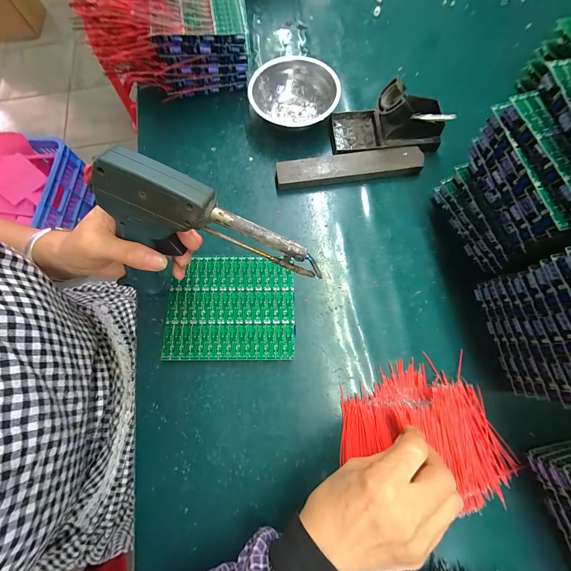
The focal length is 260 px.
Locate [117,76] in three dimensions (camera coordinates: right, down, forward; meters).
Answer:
(-0.255, -0.316, 0.396)

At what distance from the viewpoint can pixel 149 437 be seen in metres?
0.282

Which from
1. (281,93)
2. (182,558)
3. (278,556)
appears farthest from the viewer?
(281,93)

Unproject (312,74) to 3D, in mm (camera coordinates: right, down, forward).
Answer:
(39, -310, 384)

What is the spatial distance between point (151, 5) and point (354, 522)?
58.8cm

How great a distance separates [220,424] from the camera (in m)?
0.289

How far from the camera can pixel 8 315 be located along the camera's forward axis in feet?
0.624

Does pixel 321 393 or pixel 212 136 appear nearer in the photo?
pixel 321 393

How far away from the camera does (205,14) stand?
342 mm

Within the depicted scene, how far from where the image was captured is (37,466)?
0.577ft

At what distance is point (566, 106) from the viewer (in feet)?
0.676

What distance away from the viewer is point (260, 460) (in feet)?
0.913

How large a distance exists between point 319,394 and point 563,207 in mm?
275

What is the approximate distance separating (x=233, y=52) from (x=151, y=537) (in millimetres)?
584

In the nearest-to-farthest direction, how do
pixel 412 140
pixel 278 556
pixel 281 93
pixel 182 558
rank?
1. pixel 278 556
2. pixel 182 558
3. pixel 412 140
4. pixel 281 93

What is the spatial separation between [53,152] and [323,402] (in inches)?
47.28

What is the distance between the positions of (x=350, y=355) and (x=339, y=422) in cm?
7.3

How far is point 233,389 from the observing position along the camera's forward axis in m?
0.299

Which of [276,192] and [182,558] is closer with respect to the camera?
[182,558]

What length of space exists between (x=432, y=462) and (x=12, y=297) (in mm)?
358

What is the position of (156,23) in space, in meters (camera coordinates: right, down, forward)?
(-0.160, -0.325, 0.324)

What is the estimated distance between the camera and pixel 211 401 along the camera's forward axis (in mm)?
295

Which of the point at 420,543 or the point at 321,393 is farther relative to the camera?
the point at 321,393
